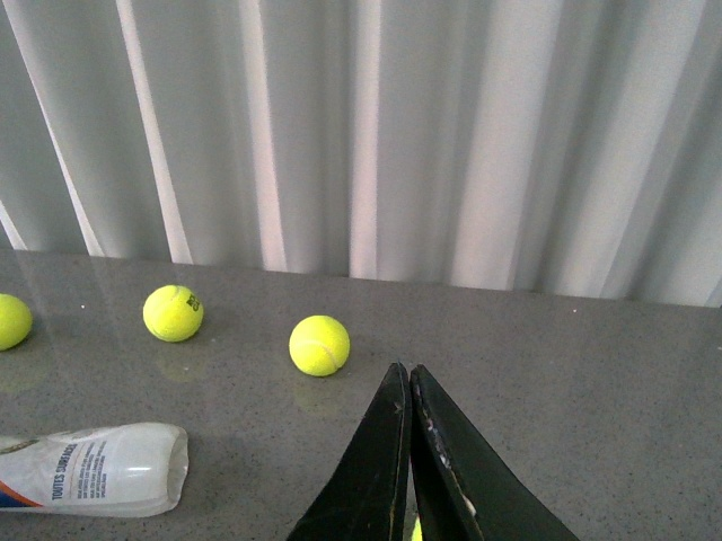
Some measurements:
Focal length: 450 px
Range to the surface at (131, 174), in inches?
27.0 inches.
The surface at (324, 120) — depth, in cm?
61.0 centimeters.
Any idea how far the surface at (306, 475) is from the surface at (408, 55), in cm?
47.8 centimeters.
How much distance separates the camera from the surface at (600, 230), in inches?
25.1 inches.
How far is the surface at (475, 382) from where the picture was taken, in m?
0.512 meters.
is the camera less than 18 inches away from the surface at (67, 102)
Nope.
